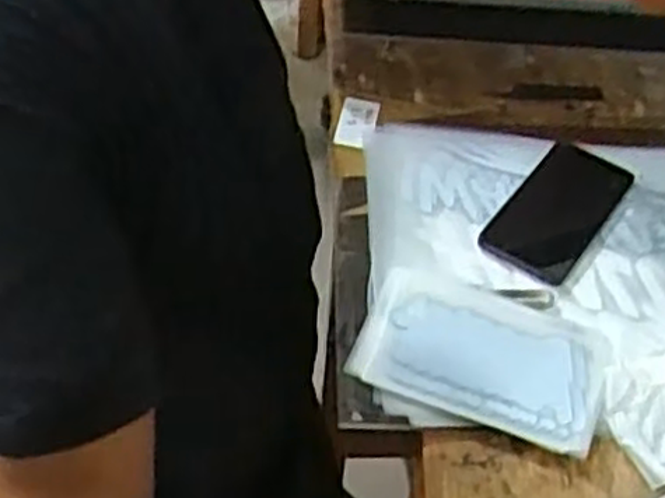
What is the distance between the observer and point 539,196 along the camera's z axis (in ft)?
2.603

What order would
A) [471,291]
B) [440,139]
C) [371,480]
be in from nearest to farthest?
[471,291] → [440,139] → [371,480]

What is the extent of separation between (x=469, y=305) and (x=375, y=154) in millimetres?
184

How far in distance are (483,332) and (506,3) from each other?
343 mm

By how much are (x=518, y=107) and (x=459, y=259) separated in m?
0.224

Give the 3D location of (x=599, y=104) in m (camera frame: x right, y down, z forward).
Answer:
(0.252, -0.137, 0.921)

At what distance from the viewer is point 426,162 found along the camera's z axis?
0.837 meters

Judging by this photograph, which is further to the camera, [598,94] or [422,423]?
[598,94]

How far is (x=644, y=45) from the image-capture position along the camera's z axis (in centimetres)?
98.4

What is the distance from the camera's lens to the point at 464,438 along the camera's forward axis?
0.656m

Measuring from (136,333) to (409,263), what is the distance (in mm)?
243

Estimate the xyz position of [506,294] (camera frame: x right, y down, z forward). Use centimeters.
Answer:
(12.9, 3.4, 72.9)

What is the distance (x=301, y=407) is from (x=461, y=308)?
25.8 centimetres

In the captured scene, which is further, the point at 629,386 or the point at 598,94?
the point at 598,94

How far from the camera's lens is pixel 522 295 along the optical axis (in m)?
0.729

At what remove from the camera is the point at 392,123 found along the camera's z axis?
0.870 meters

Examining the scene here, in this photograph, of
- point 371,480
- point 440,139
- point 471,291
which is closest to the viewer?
point 471,291

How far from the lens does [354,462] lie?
54.56 inches

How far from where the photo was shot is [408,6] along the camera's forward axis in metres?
0.903

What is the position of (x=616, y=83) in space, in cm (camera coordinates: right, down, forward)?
(26.9, -15.7, 92.5)

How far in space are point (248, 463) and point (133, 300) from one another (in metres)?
0.221

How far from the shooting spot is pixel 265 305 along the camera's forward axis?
0.870 m

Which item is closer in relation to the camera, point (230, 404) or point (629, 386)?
point (629, 386)
